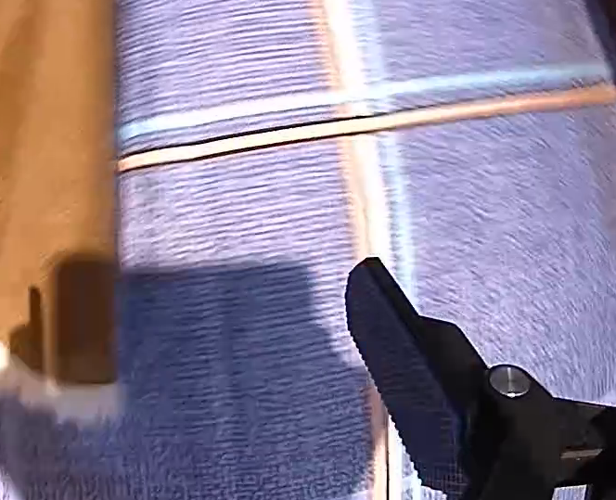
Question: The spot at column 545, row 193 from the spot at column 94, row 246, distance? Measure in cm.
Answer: 19.2

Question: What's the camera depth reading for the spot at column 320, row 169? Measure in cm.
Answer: 21.9

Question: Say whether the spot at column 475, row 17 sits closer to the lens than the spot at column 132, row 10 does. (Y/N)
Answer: N

